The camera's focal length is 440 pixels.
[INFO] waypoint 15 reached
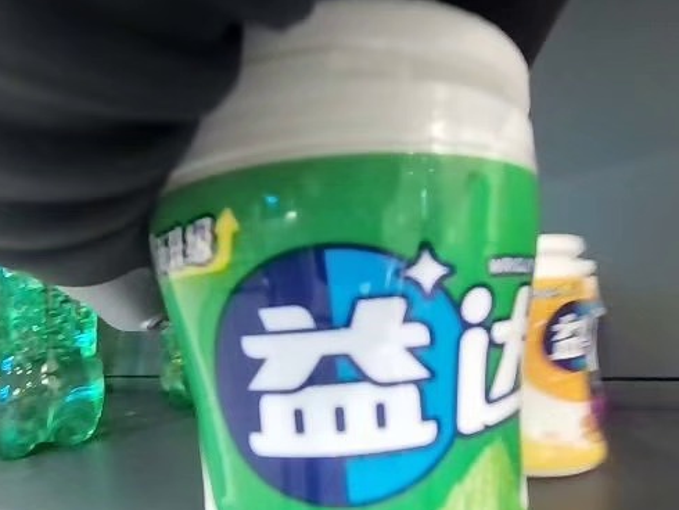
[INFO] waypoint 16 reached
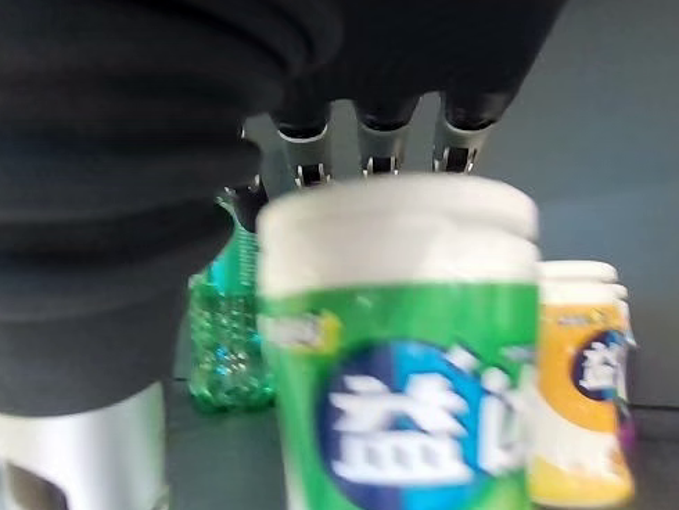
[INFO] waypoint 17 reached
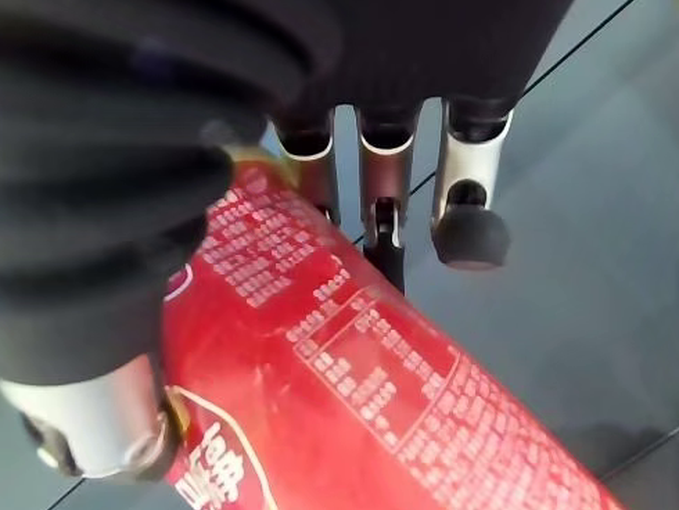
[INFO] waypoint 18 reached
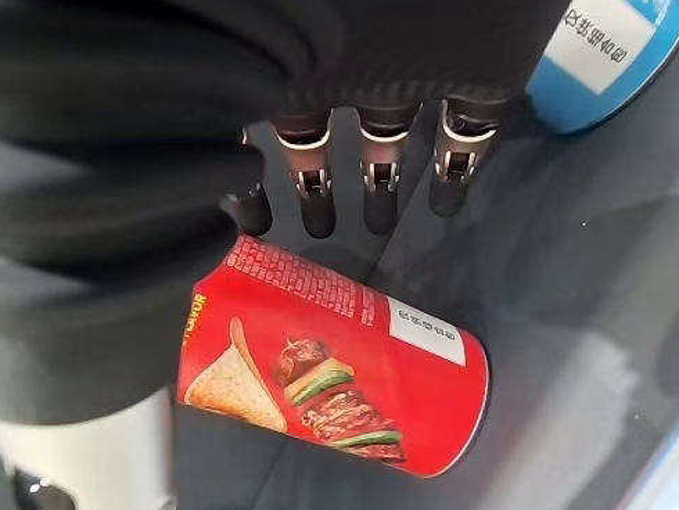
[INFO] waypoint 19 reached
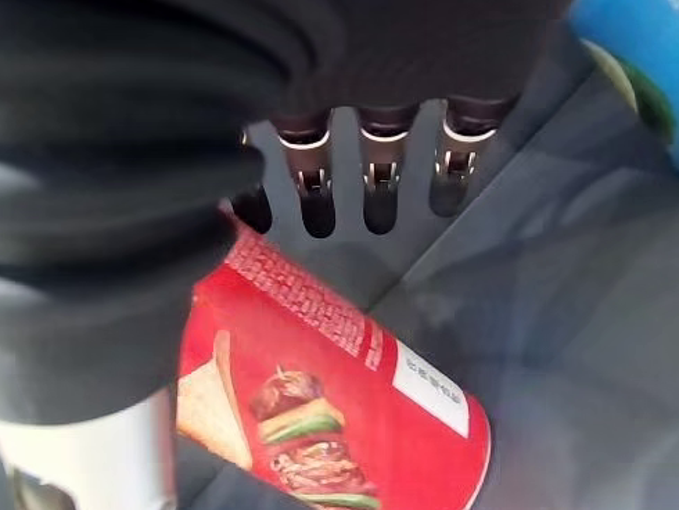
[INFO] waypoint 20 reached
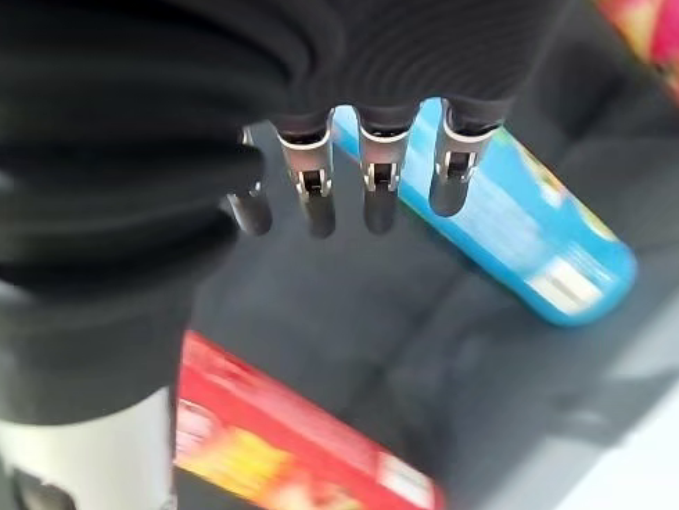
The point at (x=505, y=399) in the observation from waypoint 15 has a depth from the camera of 3 inches.
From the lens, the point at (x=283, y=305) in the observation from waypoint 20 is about 15 inches away.
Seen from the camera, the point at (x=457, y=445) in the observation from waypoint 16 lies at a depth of 3 inches.
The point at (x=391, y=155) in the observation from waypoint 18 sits 5 inches from the camera.
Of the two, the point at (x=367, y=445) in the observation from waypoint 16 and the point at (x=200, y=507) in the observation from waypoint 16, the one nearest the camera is the point at (x=367, y=445) in the observation from waypoint 16.
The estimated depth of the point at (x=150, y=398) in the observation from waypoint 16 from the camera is 3 inches.
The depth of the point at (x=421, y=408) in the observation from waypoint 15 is 2 inches.
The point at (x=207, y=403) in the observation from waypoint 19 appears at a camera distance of 4 inches.
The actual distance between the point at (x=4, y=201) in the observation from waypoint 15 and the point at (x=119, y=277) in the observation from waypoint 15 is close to 1 inch.
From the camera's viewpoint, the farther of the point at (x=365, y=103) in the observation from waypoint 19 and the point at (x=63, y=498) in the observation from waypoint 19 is the point at (x=365, y=103) in the observation from waypoint 19.
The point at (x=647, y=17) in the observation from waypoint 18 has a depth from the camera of 5 inches.
